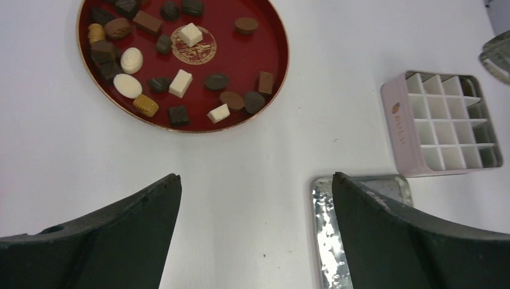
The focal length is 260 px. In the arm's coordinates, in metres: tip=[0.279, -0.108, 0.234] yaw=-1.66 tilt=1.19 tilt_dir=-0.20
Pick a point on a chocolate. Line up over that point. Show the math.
Chocolate: pixel (145, 21)
Where the gripper would land: (212, 204)
Error right in the picture ≈ -0.112 m
Error up in the picture ≈ 0.257 m
Picture right, in the arm's axes = (cos(yaw), sin(yaw)) = (cos(-1.66), sin(-1.66)) = (-0.089, -0.996)
Picture up, in the arm's axes = (-sin(yaw), cos(yaw)) = (0.996, -0.089)
Move = error right × picture right + error up × picture up = -0.112 × (-0.089, -0.996) + 0.257 × (0.996, -0.089) = (0.266, 0.089) m
Goal = tip + move = (0.279, -0.108) + (0.266, 0.089) = (0.545, -0.019) m
Distance to move = √(0.266² + 0.089²) = 0.280 m
Already lined up (within 0.02 m)? 0.280 ≥ 0.02, so no
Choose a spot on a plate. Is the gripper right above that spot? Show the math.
Plate: pixel (238, 55)
Where the gripper would land: (212, 204)
Error right in the picture ≈ 0.029 m
Error up in the picture ≈ 0.235 m
Picture right, in the arm's axes = (cos(yaw), sin(yaw)) = (cos(-1.66), sin(-1.66)) = (-0.089, -0.996)
Picture up, in the arm's axes = (-sin(yaw), cos(yaw)) = (0.996, -0.089)
Move = error right × picture right + error up × picture up = 0.029 × (-0.089, -0.996) + 0.235 × (0.996, -0.089) = (0.231, -0.050) m
Goal = tip + move = (0.279, -0.108) + (0.231, -0.050) = (0.510, -0.158) m
Distance to move = √(0.231² + (-0.050)²) = 0.236 m
Lined up (within 0.02 m)? 0.236 ≥ 0.02, so no
